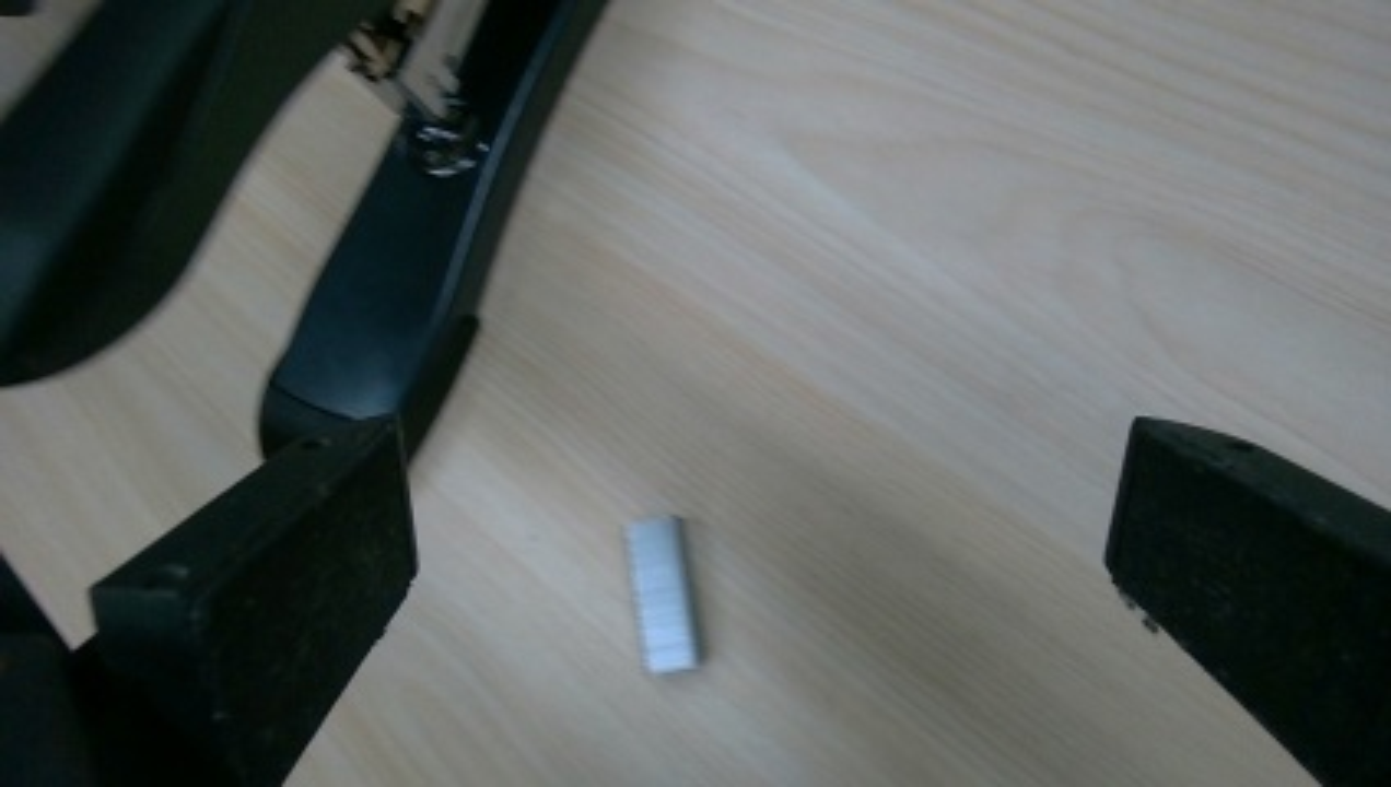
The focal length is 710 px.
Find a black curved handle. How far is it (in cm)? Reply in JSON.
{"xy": [388, 322], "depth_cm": 19.3}
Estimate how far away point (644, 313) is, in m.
0.193
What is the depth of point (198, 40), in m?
0.108
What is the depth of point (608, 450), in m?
0.186
